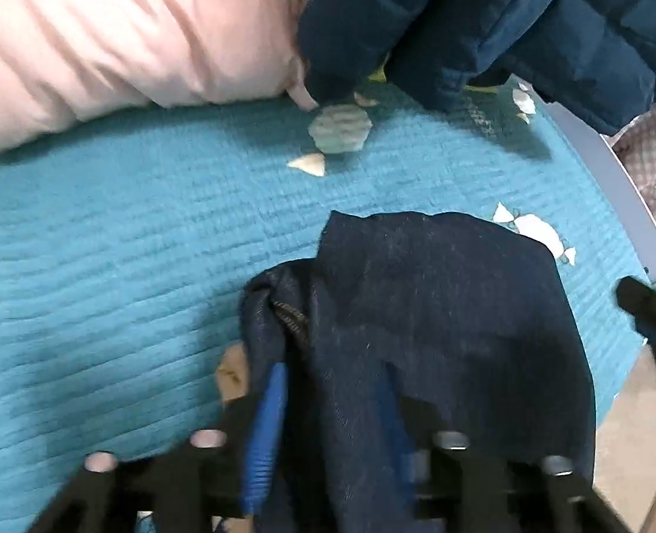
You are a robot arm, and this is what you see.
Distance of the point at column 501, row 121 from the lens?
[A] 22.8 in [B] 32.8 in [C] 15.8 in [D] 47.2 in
A
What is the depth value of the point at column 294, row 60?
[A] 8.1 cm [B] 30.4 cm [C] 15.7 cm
B
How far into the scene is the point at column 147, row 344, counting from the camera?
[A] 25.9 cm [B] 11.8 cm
A
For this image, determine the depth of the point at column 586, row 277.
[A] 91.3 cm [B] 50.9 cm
B
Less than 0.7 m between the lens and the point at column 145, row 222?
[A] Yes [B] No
A
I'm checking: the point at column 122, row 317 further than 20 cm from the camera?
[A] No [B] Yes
B
